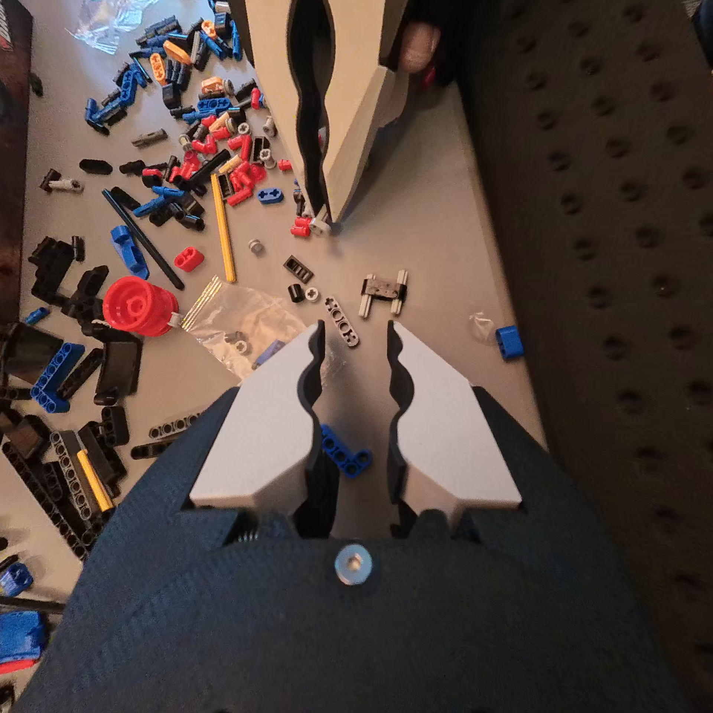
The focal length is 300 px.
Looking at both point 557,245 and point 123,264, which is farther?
point 123,264

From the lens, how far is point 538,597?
0.149ft

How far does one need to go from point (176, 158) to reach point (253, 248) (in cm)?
8.9

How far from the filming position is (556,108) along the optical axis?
139 mm

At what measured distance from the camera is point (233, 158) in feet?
0.60

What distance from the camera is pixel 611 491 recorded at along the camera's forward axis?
0.382 ft

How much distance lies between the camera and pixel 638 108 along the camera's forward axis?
132mm

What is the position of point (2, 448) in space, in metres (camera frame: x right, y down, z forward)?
(-0.213, 0.055, 0.180)

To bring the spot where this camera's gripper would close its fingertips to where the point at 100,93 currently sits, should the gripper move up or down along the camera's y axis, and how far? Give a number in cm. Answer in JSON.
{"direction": "up", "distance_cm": 17.7}

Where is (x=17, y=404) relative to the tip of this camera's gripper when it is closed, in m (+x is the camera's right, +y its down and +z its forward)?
(-0.218, 0.047, 0.041)

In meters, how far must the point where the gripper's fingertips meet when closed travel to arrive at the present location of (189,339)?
0.10

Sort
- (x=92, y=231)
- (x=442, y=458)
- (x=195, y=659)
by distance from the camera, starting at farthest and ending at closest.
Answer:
(x=92, y=231), (x=442, y=458), (x=195, y=659)

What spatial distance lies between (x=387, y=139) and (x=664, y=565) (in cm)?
23.2

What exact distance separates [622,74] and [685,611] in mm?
220

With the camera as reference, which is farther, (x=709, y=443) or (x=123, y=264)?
(x=123, y=264)

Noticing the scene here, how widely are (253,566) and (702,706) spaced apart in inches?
6.59

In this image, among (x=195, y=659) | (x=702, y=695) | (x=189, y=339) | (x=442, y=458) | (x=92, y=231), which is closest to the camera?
(x=195, y=659)

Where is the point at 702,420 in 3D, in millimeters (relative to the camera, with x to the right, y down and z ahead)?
(130, 24, 112)

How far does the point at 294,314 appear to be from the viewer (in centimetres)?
16.9

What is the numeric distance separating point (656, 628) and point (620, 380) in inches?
3.50

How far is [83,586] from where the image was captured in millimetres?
50

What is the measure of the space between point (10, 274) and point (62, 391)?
0.304ft

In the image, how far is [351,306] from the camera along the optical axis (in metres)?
0.16

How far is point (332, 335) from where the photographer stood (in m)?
0.16

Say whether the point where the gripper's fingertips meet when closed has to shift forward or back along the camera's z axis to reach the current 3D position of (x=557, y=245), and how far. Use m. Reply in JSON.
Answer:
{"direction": "back", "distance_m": 0.020}

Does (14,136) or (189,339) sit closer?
(189,339)

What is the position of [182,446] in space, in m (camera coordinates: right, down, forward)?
(-0.043, 0.022, 0.074)
